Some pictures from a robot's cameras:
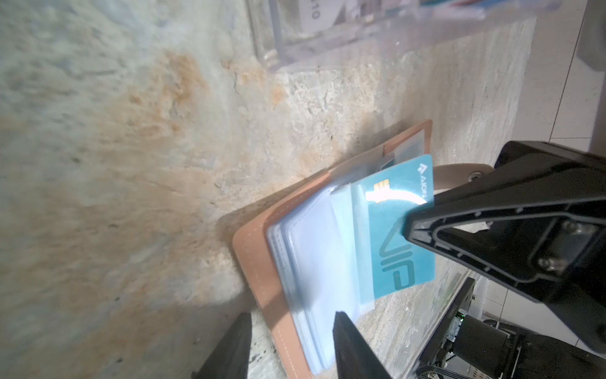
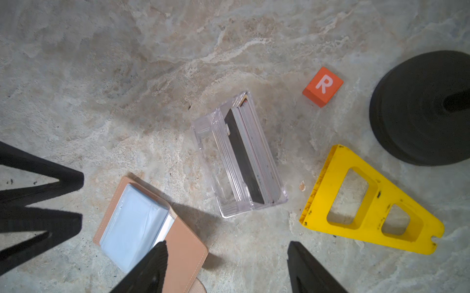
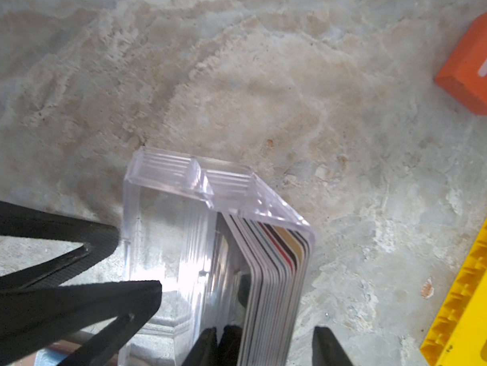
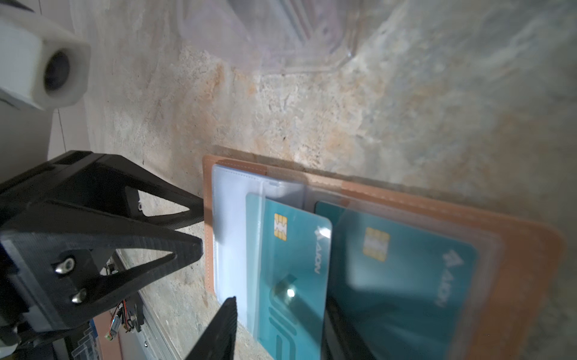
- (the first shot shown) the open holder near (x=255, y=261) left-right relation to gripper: left
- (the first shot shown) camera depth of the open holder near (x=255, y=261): 3.6 inches
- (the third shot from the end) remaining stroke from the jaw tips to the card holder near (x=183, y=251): 2.8 inches
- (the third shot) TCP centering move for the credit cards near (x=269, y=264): 0.1 inches right, 1.3 inches up
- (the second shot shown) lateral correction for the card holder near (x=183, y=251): left
